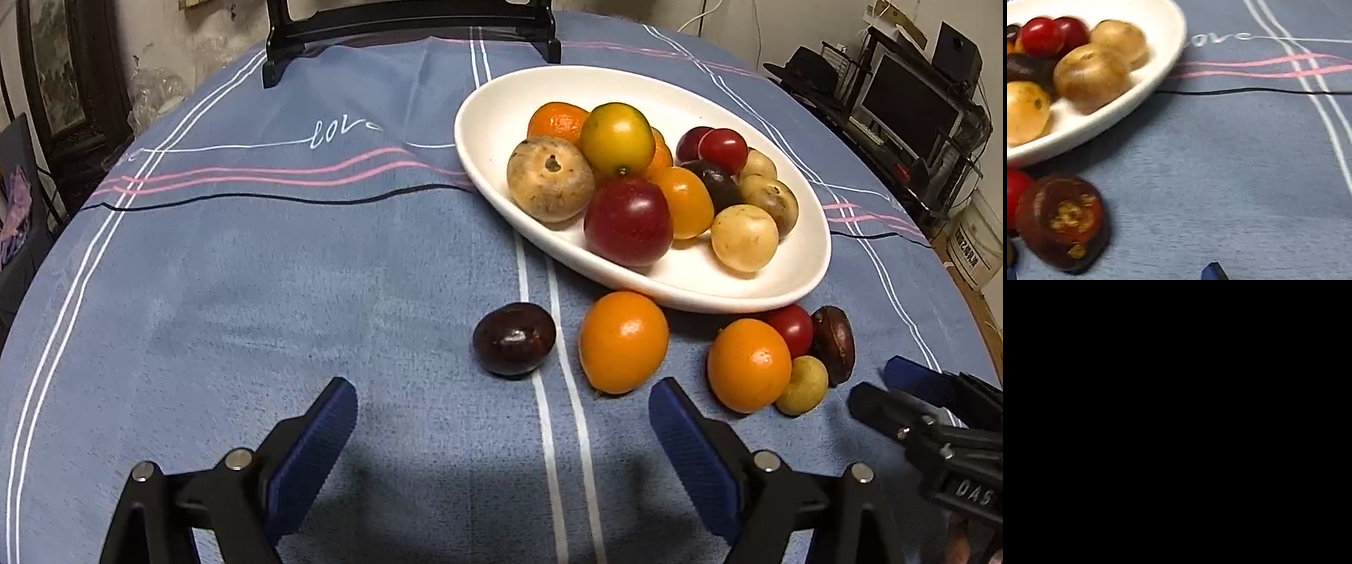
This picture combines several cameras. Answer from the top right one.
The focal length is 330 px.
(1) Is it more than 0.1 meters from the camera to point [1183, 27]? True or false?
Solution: True
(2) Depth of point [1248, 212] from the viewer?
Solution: Around 0.147 meters.
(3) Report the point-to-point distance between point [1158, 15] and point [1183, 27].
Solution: Estimated: 0.048 meters.
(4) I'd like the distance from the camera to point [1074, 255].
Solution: Close to 0.119 meters.
